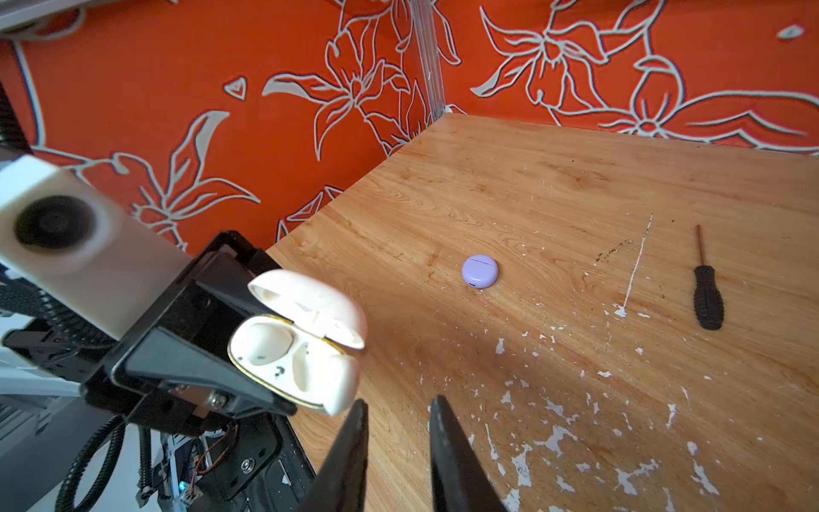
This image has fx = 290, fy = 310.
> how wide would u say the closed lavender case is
49 millimetres
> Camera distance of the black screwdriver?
305 millimetres
